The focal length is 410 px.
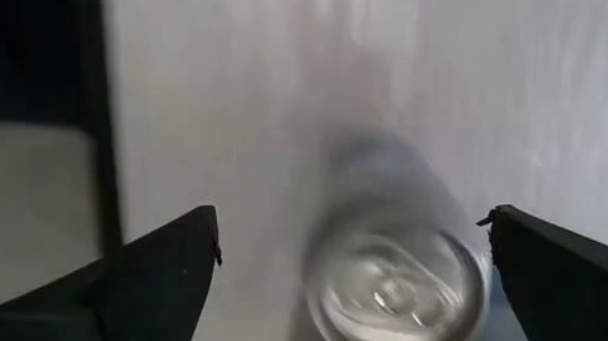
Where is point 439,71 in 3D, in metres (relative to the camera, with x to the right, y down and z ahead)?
(0.082, -0.060, 0.244)

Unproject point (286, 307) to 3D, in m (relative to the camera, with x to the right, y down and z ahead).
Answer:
(-0.012, 0.095, 0.292)

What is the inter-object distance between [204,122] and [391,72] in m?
0.126

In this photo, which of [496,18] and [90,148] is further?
[90,148]

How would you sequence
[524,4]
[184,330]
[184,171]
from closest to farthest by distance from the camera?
[184,330], [524,4], [184,171]

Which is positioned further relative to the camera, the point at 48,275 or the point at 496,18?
the point at 48,275

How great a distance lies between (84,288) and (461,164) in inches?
9.03

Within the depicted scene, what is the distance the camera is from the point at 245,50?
0.863 ft

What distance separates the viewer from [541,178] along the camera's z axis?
0.245 metres

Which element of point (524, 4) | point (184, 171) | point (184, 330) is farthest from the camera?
point (184, 171)

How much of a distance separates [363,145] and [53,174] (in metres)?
0.226

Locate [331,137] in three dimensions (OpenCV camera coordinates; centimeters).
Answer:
(1.8, -2.1, 26.4)

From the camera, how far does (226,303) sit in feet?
0.986

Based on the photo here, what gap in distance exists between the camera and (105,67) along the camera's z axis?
282mm

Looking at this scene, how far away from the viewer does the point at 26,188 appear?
0.311 meters

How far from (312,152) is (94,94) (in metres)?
0.158

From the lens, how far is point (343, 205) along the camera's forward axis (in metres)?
0.271

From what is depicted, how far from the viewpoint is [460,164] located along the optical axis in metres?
0.252

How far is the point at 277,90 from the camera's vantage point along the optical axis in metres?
0.264

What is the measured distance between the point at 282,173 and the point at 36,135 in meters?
0.184

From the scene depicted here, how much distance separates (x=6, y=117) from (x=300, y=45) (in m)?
0.222

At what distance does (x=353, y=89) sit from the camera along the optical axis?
0.838ft

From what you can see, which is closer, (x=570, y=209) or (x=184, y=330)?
(x=184, y=330)
